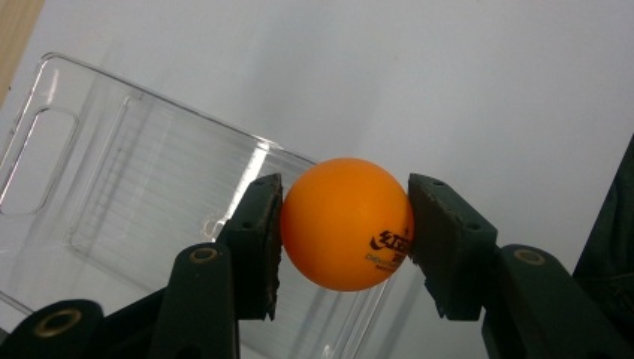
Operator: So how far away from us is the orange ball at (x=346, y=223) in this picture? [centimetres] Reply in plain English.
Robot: From the viewpoint of this photo, the orange ball at (x=346, y=223) is 8.1 centimetres away.
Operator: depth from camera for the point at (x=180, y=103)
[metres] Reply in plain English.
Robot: The range from the camera to the point at (x=180, y=103) is 0.279 metres.
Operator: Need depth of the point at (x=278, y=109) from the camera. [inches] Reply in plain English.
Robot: The point at (x=278, y=109) is at a depth of 10.5 inches.
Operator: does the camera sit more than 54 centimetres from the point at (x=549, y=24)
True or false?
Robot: false
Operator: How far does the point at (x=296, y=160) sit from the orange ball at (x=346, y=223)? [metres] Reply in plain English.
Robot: The actual distance between the orange ball at (x=346, y=223) and the point at (x=296, y=160) is close to 0.183 metres.
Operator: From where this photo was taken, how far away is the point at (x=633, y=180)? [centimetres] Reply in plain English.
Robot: Relative to the camera, the point at (x=633, y=180) sits at a depth of 22.5 centimetres.
